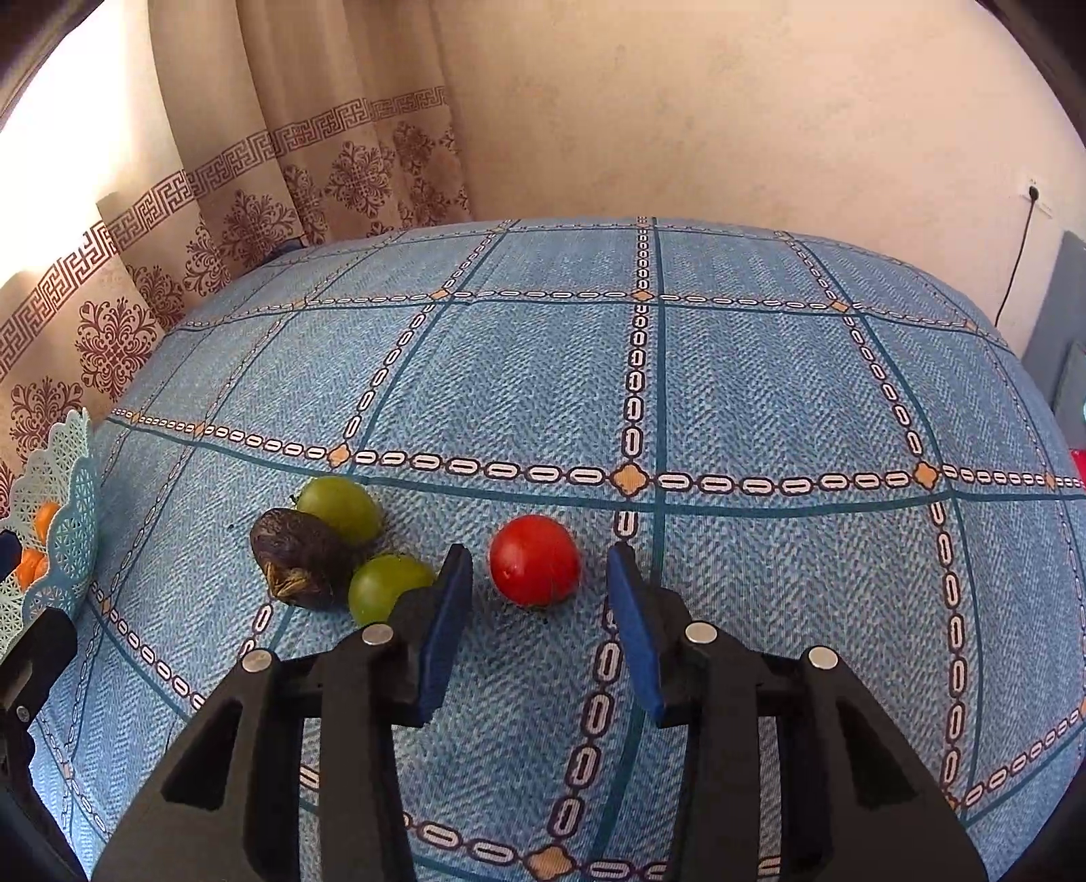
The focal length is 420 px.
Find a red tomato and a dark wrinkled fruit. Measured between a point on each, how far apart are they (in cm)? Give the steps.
Red tomato: pixel (533, 552), depth ≈ 11.3 cm
Dark wrinkled fruit: pixel (303, 558), depth ≈ 10.8 cm
Offset across the image ≈ 6.9 cm
Depth offset = 11.3 − 10.8 = 0.5 cm
Straight-line distance = √(offset across the image² + depth offset²) = √(6.9² + 0.5²) = 6.9 cm
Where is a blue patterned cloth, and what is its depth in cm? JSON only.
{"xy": [812, 439], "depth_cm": 14.0}
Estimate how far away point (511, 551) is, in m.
0.114
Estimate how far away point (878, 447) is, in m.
0.129
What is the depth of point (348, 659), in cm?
6.6
